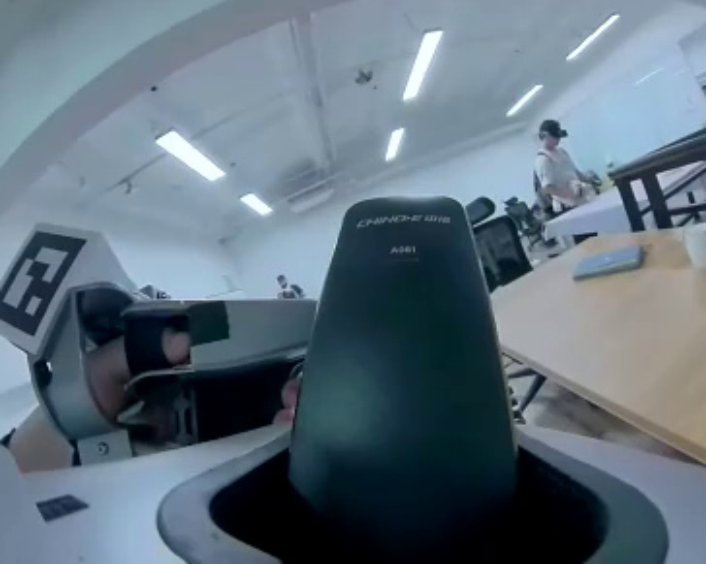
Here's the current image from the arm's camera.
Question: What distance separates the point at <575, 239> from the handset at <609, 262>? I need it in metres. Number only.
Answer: 1.62

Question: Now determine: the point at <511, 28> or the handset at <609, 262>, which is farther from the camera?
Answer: point at <511, 28>

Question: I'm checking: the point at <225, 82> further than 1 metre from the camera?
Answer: Yes.

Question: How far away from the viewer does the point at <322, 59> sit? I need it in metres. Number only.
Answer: 2.96

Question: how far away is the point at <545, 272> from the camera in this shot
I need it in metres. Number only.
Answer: 0.97

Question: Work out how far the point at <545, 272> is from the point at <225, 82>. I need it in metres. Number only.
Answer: 3.37

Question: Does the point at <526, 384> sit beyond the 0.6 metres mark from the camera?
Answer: Yes.

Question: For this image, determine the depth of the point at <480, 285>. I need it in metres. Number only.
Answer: 0.10

